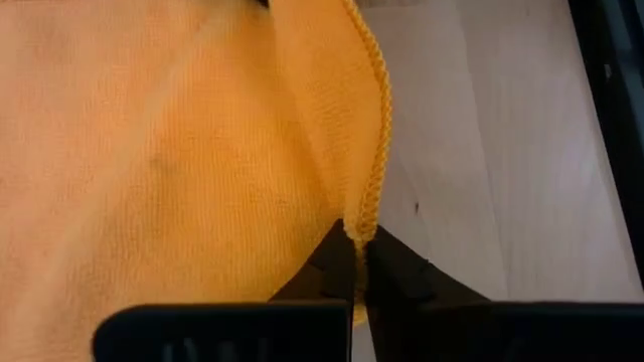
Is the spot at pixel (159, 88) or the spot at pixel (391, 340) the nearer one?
the spot at pixel (391, 340)
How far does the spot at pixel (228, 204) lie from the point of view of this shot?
around 4.6 inches
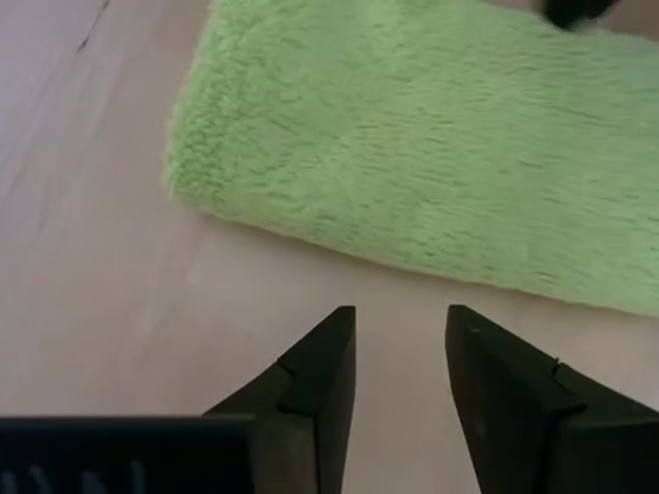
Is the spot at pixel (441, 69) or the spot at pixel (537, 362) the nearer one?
the spot at pixel (537, 362)
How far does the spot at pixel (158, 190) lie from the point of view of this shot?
around 5.6 inches
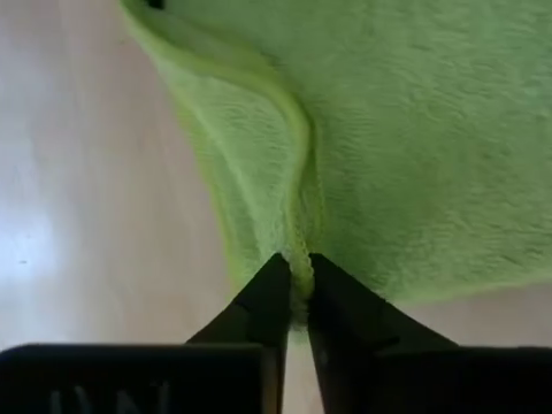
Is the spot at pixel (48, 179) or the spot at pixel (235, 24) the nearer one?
the spot at pixel (235, 24)
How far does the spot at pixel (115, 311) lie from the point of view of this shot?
around 7.7 inches
